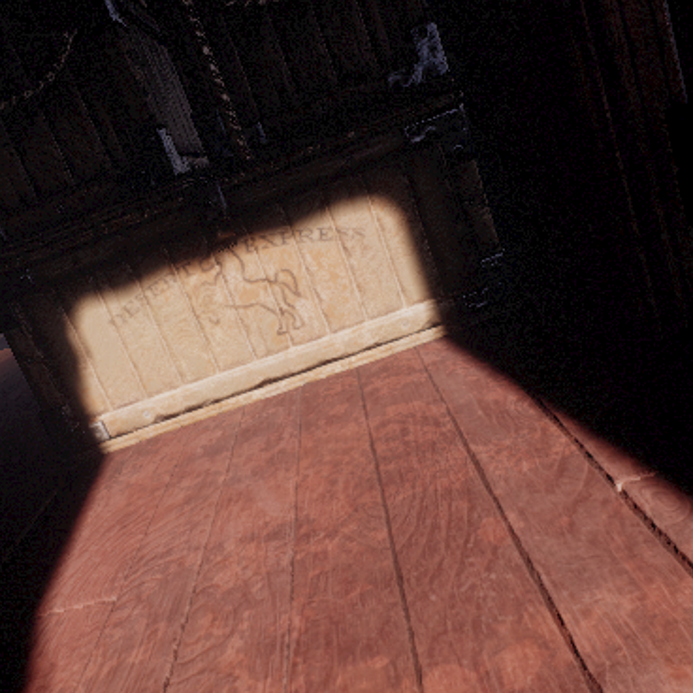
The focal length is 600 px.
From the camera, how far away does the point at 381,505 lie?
5.03 ft

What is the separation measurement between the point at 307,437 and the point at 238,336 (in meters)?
0.63

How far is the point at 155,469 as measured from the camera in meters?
2.21

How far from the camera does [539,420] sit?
1.65 metres

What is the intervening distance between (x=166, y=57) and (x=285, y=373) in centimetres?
177

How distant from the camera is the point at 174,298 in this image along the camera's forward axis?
2.39 metres

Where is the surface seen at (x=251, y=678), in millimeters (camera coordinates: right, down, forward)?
(-181, 615, 1162)

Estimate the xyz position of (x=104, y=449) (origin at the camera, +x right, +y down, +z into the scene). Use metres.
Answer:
(-1.03, 0.43, 2.54)

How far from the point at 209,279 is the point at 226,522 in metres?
1.04

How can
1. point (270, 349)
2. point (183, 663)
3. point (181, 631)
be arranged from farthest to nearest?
point (270, 349)
point (181, 631)
point (183, 663)

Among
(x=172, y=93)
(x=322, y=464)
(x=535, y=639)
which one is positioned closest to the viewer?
(x=535, y=639)

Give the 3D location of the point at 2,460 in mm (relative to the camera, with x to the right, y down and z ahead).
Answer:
(-1724, 565, 2968)

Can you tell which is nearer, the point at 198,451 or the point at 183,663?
the point at 183,663

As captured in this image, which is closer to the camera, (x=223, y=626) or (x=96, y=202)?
(x=223, y=626)

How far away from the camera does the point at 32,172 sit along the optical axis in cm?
223

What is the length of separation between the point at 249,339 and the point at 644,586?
1.71 metres

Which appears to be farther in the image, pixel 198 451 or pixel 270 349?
pixel 270 349

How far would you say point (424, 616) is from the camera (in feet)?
3.82

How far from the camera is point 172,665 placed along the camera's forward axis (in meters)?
1.26

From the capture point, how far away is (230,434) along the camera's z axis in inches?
90.0

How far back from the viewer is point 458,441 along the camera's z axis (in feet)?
5.55

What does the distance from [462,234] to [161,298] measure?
1.23m

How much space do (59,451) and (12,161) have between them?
1.21 meters
